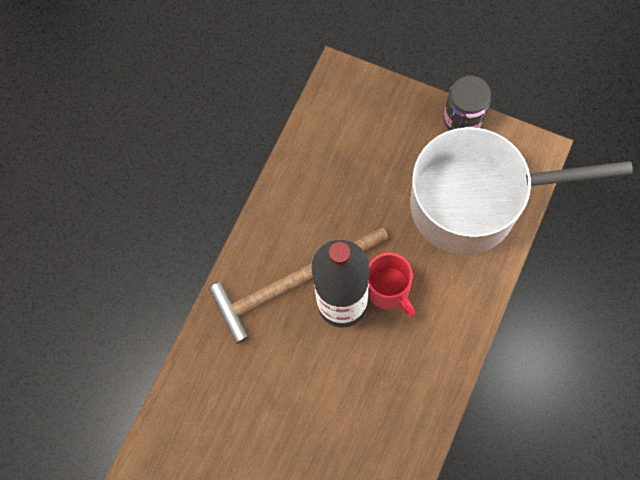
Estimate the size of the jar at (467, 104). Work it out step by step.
Actual size ≈ 9.1 cm
Endpoints: (467, 76), (467, 127)
Apparent size = 127 − 76 = 51 px
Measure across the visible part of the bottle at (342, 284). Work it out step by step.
Actual size ≈ 8.0 cm
Endpoints: (314, 284), (367, 284)
Apparent size = 367 − 314 = 53 px
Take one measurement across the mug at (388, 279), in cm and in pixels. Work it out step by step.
Actual size ≈ 9.6 cm
Endpoints: (387, 253), (391, 308)
Apparent size = √((391 − 387)² + (308 − 253)²) = 55 px
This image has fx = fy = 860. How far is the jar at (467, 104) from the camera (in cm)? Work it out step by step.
Depth = focal length × actual size ÷ apparent size = 860 × 9.1 ÷ 51 = 153.5 cm
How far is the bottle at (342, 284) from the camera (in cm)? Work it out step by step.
Depth = focal length × actual size ÷ apparent size = 860 × 8.0 ÷ 53 = 129.8 cm
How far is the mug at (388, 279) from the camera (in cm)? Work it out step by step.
Depth = focal length × actual size ÷ apparent size = 860 × 9.6 ÷ 55 = 150.1 cm
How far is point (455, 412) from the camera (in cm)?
147.1
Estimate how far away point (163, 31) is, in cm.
250.7
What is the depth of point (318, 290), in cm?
134.3
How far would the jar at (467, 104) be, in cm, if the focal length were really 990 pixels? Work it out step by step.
Depth = focal length × actual size ÷ apparent size = 990 × 9.1 ÷ 51 = 176.6 cm
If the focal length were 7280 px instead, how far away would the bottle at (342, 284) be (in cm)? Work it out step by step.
Depth = focal length × actual size ÷ apparent size = 7280 × 8.0 ÷ 53 = 1098.9 cm
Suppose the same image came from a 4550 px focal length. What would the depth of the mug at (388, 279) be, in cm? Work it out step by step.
Depth = focal length × actual size ÷ apparent size = 4550 × 9.6 ÷ 55 = 794.2 cm
